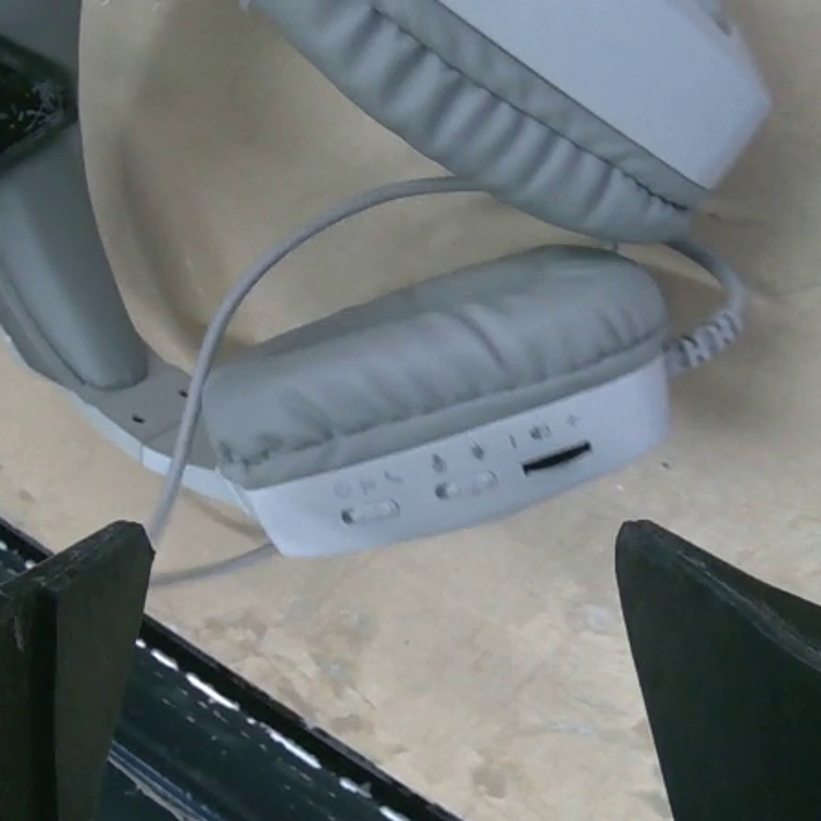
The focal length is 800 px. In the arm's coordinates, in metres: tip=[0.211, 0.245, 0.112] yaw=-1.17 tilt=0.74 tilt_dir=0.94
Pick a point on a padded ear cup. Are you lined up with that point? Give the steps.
Padded ear cup: at (441, 87)
Spot straight below the gripper: (427, 498)
Gap right in the image ≈ 0.004 m
Gap up in the image ≈ 0.080 m
Image right, in the arm's axes = (cos(yaw), sin(yaw)) = (cos(-1.17), sin(-1.17)) = (0.390, -0.921)
Image up, in the arm's axes = (-sin(yaw), cos(yaw)) = (0.921, 0.390)
Move = gap right · image right + gap up · image up = 0.004 · (0.390, -0.921) + 0.080 · (0.921, 0.390) = (0.075, 0.028) m
New position = tip + move = (0.211, 0.245) + (0.075, 0.028) = (0.286, 0.273) m
Length of the move = √(0.075² + 0.028²) = 0.080 m
Lined up (within 0.02 m)? 0.080 ≥ 0.02, so no
